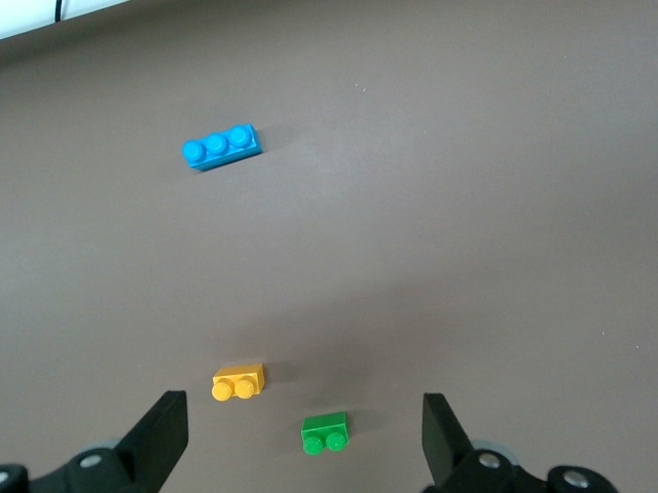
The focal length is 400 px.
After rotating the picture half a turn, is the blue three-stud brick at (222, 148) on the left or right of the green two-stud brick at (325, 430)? right
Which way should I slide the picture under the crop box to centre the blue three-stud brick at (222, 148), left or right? right
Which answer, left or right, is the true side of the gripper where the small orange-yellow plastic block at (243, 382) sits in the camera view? left
